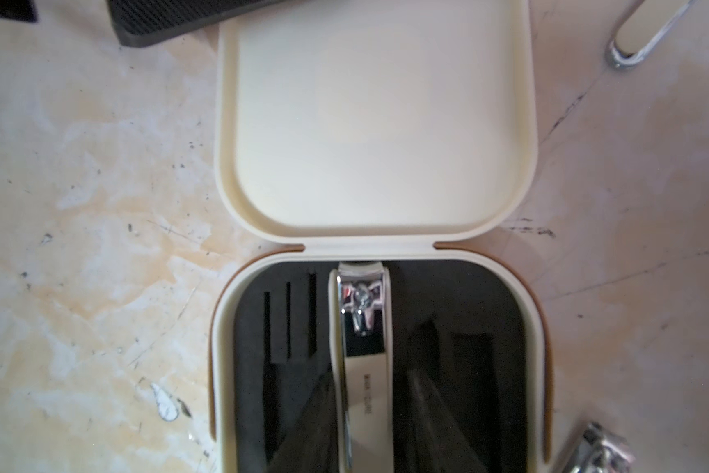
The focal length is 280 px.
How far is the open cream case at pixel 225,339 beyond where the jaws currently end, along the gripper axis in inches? 0.6 inches.
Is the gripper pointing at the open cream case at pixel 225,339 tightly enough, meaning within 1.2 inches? No.
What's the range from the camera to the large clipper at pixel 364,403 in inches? 3.6 inches.
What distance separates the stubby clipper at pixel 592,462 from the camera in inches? 3.7 inches.
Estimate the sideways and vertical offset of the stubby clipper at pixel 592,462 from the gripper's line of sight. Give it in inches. Right: 3.0 inches, then down: 0.7 inches.
